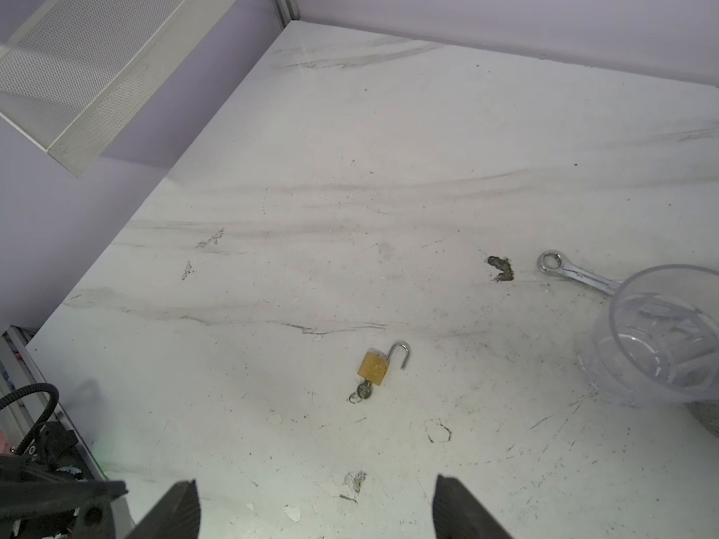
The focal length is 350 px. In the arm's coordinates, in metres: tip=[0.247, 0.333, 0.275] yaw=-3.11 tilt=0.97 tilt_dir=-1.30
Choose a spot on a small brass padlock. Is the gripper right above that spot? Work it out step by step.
Small brass padlock: at (374, 367)
Spot straight below the gripper: (400, 487)
Offset right in the image ~ -0.013 m
Offset up in the image ~ 0.101 m
Image right, in the arm's axes = (cos(yaw), sin(yaw)) = (cos(-3.11), sin(-3.11)) = (-1.000, -0.032)
Image up, in the arm's axes = (-sin(yaw), cos(yaw)) = (0.032, -1.000)
Move = offset right * image right + offset up * image up = -0.013 * (-1.000, -0.032) + 0.101 * (0.032, -1.000) = (0.016, -0.101) m
Target = tip + move = (0.247, 0.333) + (0.016, -0.101) = (0.263, 0.232) m
Distance to move = sqrt(0.016**2 + (-0.101)**2) = 0.102 m
Lined up (within 0.02 m)? 0.102 >= 0.02, so no
